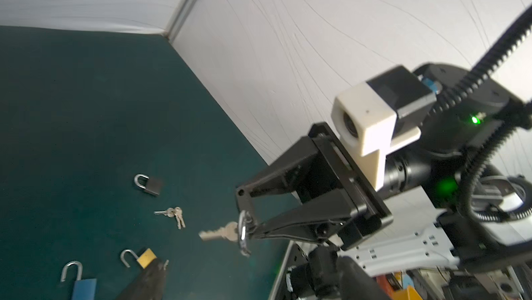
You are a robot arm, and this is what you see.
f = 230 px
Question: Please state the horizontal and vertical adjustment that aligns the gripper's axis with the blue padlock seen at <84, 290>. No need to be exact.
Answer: 22 centimetres left / 20 centimetres down

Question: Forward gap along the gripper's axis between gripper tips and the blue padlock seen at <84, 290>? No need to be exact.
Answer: around 12 centimetres

